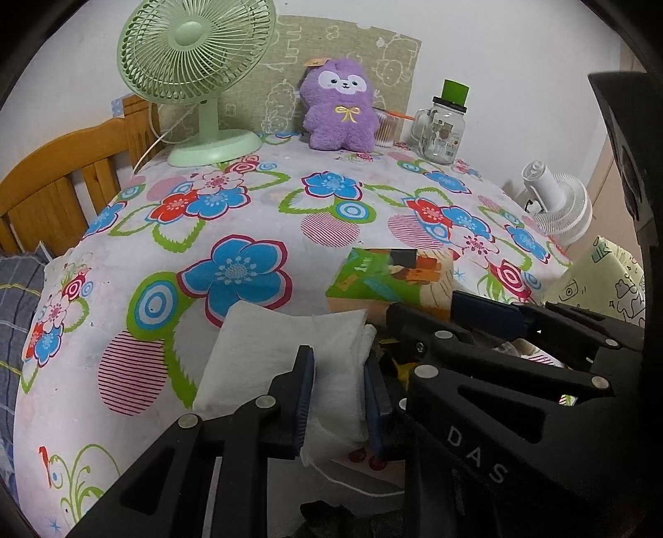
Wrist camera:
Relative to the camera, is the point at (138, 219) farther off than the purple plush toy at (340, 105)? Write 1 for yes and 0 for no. 0
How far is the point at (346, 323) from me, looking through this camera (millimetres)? 127 millimetres
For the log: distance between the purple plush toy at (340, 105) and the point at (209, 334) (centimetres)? 41.3 centimetres
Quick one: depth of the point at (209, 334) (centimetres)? 14.2 centimetres
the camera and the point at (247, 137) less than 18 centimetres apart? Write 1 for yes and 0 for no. 0
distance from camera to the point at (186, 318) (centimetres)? 14.7 centimetres
